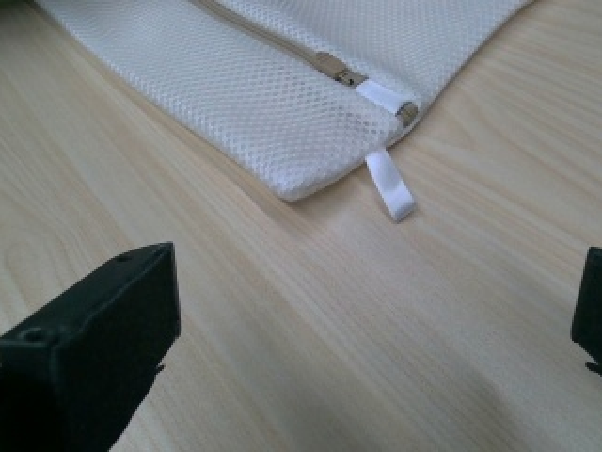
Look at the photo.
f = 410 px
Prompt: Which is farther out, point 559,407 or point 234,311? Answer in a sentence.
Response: Of point 559,407 and point 234,311, the one sitting further away is point 234,311.

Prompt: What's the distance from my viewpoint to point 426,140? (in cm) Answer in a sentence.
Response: The range from the camera to point 426,140 is 17.5 cm.

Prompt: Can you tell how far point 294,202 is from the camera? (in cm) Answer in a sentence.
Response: The z-distance from the camera to point 294,202 is 16.4 cm.

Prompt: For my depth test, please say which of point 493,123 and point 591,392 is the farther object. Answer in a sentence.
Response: Of point 493,123 and point 591,392, the camera is farther from point 493,123.

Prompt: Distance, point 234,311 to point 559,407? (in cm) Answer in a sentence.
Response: The distance of point 234,311 from point 559,407 is about 10.3 cm.

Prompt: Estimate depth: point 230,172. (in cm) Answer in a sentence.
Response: Measured from the camera, point 230,172 is 17.7 cm away.

